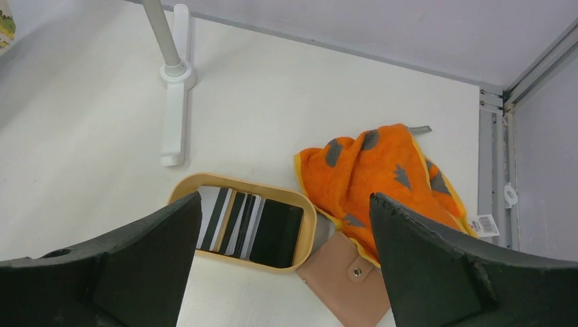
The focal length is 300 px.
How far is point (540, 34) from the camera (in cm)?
45.5
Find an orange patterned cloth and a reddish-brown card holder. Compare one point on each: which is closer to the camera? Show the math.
Orange patterned cloth: pixel (375, 170), depth ≈ 39.8 cm
Reddish-brown card holder: pixel (347, 286), depth ≈ 34.9 cm
Compare the depths: 34.9 < 39.8
Closer to the camera: reddish-brown card holder
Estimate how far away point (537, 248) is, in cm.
37.7
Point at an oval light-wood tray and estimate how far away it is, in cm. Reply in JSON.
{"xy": [310, 231], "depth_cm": 38.5}
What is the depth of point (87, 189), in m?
0.426
